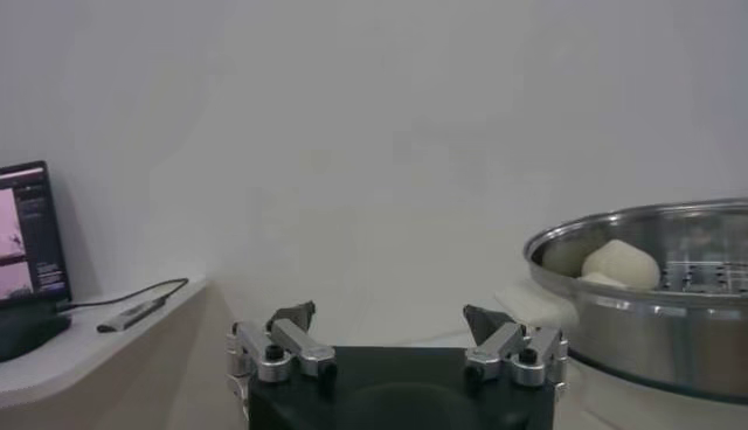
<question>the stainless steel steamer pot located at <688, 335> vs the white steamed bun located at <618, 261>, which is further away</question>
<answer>white steamed bun</answer>
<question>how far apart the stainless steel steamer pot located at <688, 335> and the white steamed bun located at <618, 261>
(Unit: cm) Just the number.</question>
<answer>20.1</answer>
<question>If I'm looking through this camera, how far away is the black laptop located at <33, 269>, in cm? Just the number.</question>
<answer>65.6</answer>
